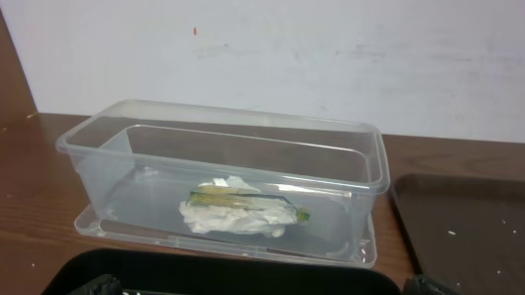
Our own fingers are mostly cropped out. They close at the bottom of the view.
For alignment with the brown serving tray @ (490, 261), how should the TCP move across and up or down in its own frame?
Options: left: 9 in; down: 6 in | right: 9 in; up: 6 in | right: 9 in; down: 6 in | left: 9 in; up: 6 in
right: 9 in; down: 6 in
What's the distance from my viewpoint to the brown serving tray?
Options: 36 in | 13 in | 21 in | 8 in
13 in
